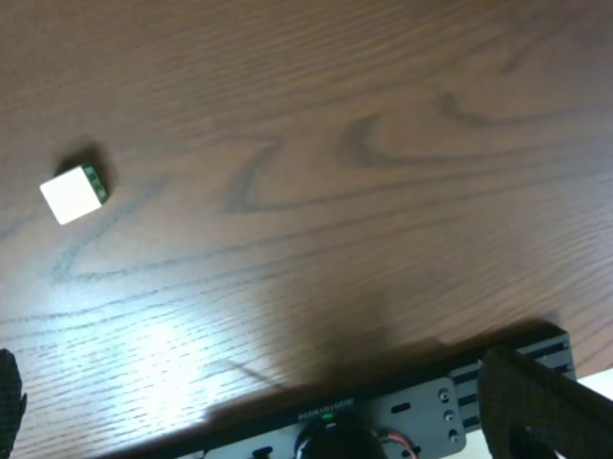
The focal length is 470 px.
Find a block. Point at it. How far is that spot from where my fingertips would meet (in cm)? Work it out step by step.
Where the fingertips would meet: at (240, 385), depth: about 9.5 cm
Block: at (74, 191), depth: about 30.8 cm
Ahead = object depth - fingertip depth = 30.8 - 9.5 = 21.3 cm
Right of the fingertips: about -10.9 cm
Down from the fingertips: about -4.8 cm
Distance = sqrt(ahead^2 + right^2 + down^2) = sqrt(21.3^2 + (-10.9)^2 + (-4.8)^2) = 24.4 cm
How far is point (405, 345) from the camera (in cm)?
38.0
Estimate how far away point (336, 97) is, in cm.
33.9
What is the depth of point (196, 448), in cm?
36.0
